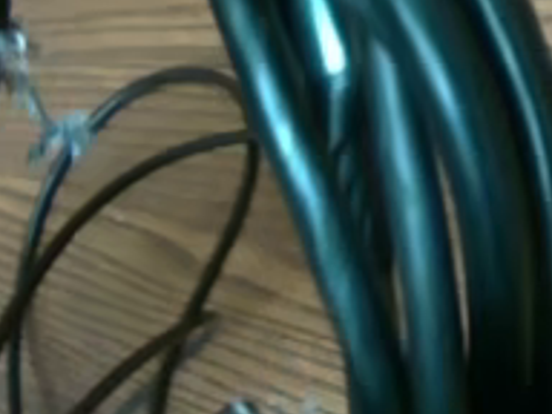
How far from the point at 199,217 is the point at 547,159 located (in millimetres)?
297

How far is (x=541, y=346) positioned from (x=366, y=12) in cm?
2.9

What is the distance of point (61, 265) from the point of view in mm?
385

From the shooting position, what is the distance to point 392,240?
0.071 metres

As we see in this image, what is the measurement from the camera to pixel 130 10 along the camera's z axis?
398 millimetres

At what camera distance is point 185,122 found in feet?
1.222

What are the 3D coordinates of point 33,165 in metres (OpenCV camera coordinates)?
(-0.096, -0.018, 0.402)

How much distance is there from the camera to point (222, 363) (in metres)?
0.342

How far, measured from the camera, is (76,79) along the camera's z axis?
403 millimetres

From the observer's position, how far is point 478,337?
0.072 metres

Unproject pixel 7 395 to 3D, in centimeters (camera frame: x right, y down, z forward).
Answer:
(-9.9, 7.0, 38.3)

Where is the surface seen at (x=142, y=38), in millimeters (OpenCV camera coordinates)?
(-53, -69, 392)

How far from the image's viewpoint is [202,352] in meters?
0.347

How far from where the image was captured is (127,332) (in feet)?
1.195
